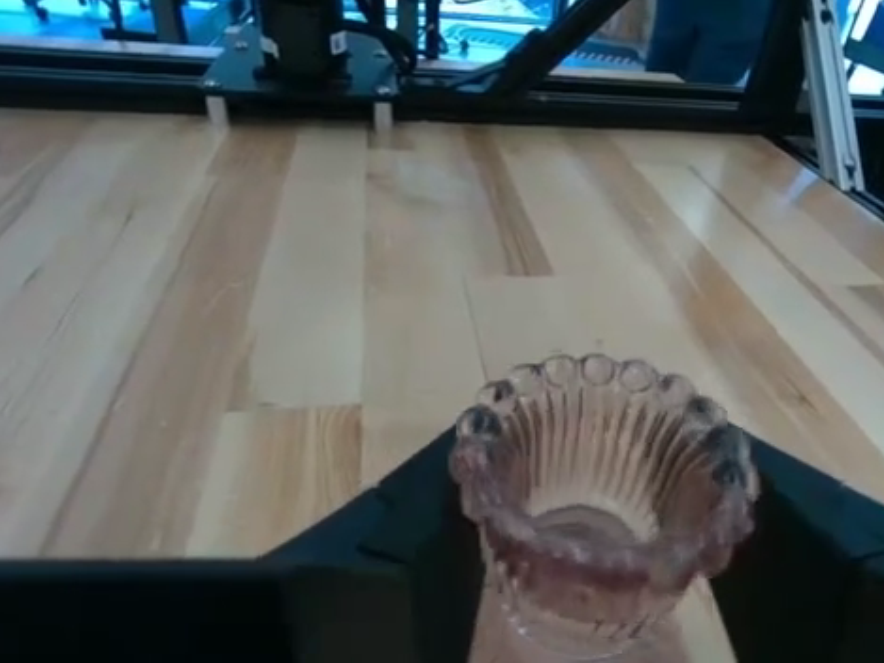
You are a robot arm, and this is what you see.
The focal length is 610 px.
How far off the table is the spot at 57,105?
Around 0.0 centimetres
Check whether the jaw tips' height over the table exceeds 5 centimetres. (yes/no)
Yes
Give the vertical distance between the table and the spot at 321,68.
Around 3.5 centimetres
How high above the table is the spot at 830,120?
Around 3.8 centimetres
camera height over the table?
Around 15.3 centimetres
